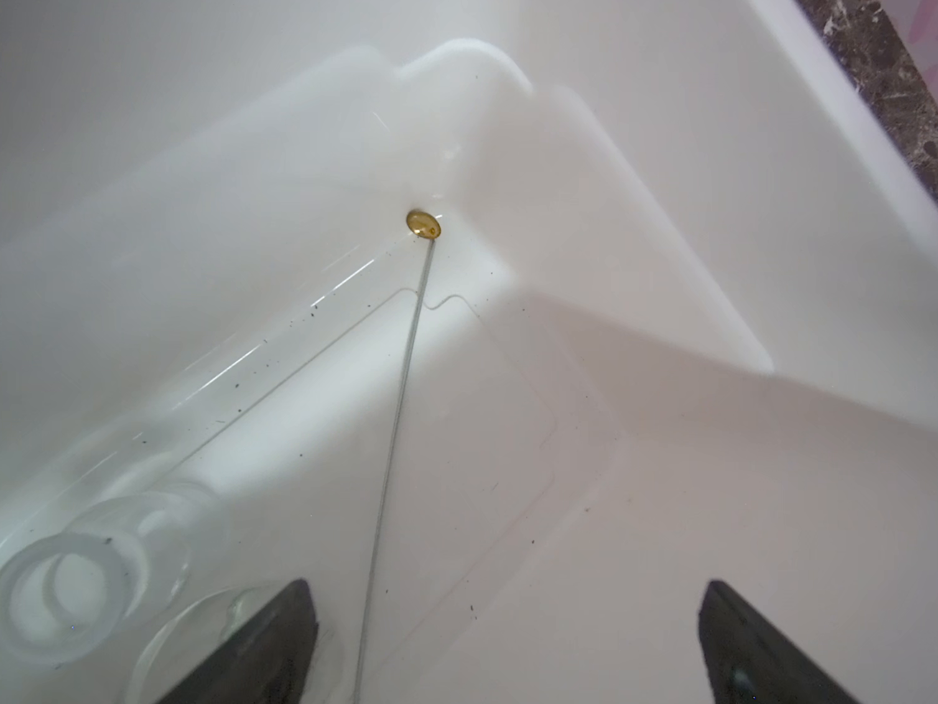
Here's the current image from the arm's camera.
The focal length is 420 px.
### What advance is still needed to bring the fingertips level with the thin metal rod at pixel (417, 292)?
6.7 in

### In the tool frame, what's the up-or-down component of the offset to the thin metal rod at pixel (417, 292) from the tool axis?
Up 0.6 in

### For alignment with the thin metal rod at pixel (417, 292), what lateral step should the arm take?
Left 1.8 in

